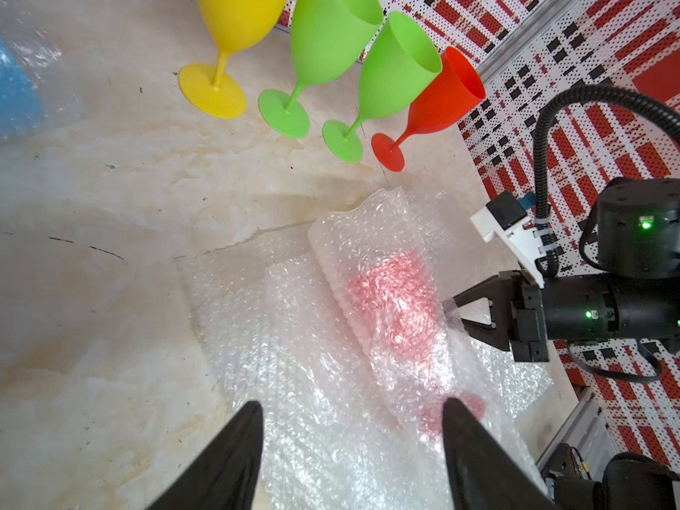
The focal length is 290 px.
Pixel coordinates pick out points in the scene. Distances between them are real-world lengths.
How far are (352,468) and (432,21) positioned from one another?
2.437ft

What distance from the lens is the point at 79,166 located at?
0.823 ft

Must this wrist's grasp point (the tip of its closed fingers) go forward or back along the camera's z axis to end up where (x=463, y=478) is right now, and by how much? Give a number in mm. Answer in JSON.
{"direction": "back", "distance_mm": 17}

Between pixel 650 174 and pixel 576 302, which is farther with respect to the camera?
pixel 650 174

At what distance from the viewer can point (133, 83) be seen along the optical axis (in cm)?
30.3

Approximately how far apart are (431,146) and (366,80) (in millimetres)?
312

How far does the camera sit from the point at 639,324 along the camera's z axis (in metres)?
0.218

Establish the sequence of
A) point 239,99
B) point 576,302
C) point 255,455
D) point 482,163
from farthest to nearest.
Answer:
point 482,163, point 239,99, point 576,302, point 255,455

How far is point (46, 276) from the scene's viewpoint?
0.216m

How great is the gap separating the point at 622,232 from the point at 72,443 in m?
0.407

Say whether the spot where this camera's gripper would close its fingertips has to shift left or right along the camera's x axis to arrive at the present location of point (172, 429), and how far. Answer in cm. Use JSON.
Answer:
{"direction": "left", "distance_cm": 12.9}

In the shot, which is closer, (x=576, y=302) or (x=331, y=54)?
(x=576, y=302)

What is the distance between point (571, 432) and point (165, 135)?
754 mm

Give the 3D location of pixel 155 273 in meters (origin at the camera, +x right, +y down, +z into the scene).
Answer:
(-0.158, 0.015, 0.252)

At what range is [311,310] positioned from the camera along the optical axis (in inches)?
12.23

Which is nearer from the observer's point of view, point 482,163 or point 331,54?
point 331,54

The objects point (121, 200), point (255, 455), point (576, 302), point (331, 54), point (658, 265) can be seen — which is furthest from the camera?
point (331, 54)

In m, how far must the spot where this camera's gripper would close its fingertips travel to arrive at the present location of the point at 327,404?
0.205

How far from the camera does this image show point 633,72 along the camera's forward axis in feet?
1.694

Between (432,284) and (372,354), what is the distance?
0.090 metres

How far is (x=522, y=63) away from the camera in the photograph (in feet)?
2.182

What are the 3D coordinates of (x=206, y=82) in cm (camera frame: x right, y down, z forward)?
(-16.1, -19.6, 35.0)

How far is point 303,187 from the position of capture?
0.377 m

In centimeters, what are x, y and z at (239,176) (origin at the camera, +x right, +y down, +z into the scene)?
(-11.4, -8.4, 33.1)

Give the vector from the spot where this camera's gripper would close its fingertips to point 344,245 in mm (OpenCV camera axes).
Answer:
(1, -58, 188)

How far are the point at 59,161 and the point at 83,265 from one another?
0.291ft

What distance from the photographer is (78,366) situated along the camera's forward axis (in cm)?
20.7
